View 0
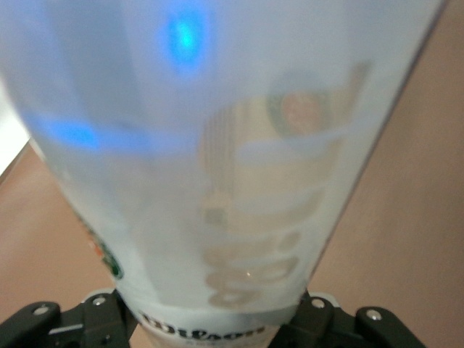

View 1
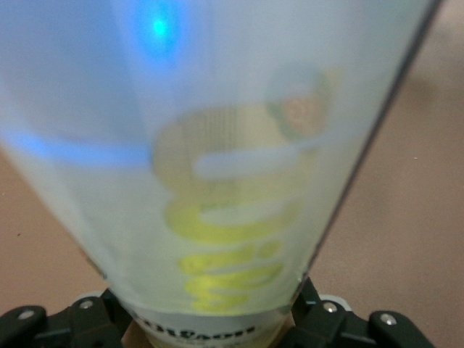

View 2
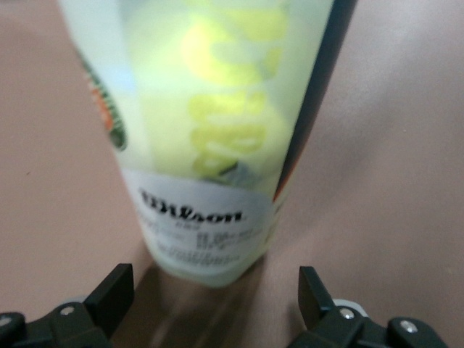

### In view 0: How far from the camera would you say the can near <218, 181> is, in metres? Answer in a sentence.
Measured from the camera, the can near <218, 181> is 0.051 metres away.

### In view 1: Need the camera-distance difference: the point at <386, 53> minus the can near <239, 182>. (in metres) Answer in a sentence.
The depth of the point at <386, 53> minus the depth of the can near <239, 182> comes out to 0.124 metres.

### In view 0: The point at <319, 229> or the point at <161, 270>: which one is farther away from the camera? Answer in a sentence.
Of the pair the point at <319, 229> and the point at <161, 270>, the one farther out is the point at <319, 229>.

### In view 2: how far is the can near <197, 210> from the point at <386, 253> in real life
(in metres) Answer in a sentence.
The distance from the point at <386, 253> to the can near <197, 210> is 0.146 metres.

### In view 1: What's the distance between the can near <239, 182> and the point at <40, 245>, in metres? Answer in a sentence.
Taking depth into account, the can near <239, 182> and the point at <40, 245> are 0.172 metres apart.

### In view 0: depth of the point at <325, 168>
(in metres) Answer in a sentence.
The picture puts the point at <325, 168> at a depth of 0.127 metres.

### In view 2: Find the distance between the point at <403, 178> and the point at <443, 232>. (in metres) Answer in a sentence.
A straight line from the point at <403, 178> to the point at <443, 232> would be 0.049 metres long.

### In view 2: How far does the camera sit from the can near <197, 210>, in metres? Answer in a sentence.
The depth of the can near <197, 210> is 0.091 metres.

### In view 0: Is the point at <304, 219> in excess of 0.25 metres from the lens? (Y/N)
N

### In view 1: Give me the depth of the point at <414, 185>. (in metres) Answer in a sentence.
Relative to the camera, the point at <414, 185> sits at a depth of 0.224 metres.

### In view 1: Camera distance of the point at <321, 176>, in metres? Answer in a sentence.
The estimated depth of the point at <321, 176> from the camera is 0.130 metres.

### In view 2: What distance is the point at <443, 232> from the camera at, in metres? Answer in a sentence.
Seen from the camera, the point at <443, 232> lies at a depth of 0.192 metres.

